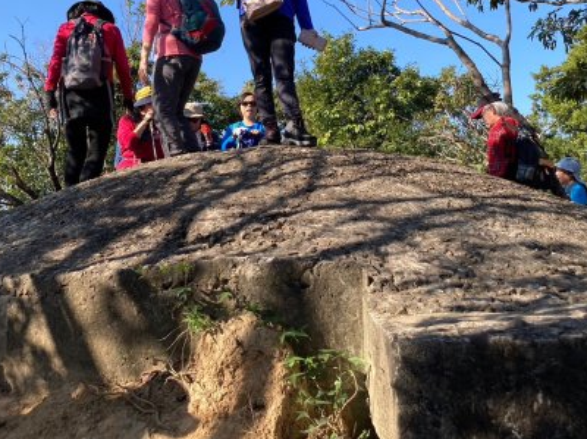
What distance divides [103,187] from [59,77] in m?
1.19

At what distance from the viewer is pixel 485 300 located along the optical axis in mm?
2505

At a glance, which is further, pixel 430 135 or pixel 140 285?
pixel 430 135

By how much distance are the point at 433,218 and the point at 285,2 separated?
1952mm

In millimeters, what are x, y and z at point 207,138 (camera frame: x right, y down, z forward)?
(-777, -735, 6102)

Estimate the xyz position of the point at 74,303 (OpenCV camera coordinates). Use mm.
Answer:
(-920, 349, 2898)

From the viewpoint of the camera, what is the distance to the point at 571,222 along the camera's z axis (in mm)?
3432

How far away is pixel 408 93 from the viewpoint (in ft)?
53.7

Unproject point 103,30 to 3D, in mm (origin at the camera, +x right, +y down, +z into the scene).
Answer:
(-1349, -1348, 4774)

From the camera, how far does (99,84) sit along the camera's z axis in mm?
4715

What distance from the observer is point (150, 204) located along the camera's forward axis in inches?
145

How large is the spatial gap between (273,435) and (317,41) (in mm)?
2839

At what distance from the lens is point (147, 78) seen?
182 inches

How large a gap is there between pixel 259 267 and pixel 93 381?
0.85 m

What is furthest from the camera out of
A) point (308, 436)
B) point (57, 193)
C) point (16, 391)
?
point (57, 193)

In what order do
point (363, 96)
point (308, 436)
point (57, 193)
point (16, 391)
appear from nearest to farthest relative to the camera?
point (308, 436) < point (16, 391) < point (57, 193) < point (363, 96)

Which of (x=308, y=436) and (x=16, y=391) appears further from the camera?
(x=16, y=391)

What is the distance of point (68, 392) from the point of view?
2844mm

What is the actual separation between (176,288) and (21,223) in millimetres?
1564

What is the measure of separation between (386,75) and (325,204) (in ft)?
47.2

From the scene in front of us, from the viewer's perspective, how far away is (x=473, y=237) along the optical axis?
307cm

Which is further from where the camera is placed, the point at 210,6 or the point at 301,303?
the point at 210,6

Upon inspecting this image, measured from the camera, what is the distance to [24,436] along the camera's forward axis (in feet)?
9.01
